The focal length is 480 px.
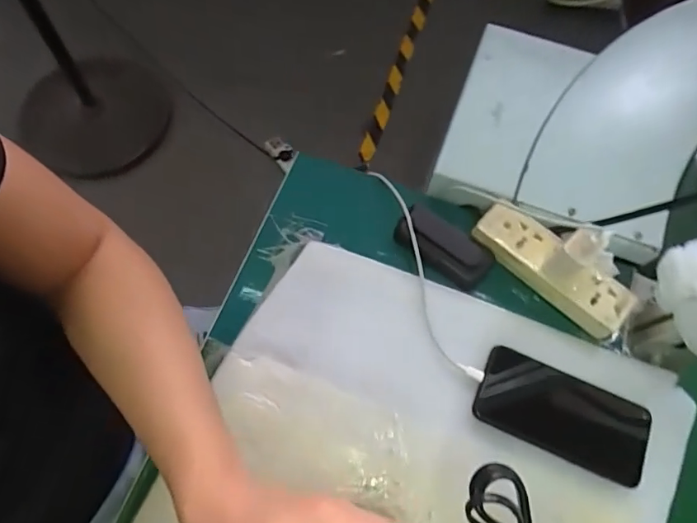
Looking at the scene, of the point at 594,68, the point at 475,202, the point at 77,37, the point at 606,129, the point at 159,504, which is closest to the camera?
the point at 159,504

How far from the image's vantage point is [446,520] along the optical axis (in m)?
0.427

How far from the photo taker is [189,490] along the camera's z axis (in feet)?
0.971

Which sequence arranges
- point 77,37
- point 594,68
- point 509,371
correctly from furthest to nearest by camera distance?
point 77,37 > point 594,68 > point 509,371

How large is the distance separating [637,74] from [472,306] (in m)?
0.461

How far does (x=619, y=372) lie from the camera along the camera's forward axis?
1.563 feet

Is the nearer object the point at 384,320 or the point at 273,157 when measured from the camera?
the point at 384,320

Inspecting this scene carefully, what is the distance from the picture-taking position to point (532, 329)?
487mm

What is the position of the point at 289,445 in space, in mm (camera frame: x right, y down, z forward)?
(-54, 170, 442)

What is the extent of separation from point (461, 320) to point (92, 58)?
1342 mm

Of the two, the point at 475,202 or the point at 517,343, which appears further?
the point at 475,202

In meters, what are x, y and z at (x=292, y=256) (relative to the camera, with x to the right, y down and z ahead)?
(-0.061, -0.005, 0.519)

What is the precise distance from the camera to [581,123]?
71.9cm

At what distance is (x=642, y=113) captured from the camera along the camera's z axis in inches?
29.24

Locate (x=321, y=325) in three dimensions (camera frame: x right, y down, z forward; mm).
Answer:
(-28, 65, 487)

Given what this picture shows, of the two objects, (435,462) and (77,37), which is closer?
(435,462)

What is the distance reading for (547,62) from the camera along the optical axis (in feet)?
1.954

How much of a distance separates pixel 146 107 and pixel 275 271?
1.128 m

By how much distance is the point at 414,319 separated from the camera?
482 millimetres

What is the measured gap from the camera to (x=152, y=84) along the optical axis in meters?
1.352

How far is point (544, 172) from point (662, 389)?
39.4cm

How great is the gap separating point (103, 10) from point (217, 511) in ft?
4.176

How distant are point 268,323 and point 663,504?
1.280 ft
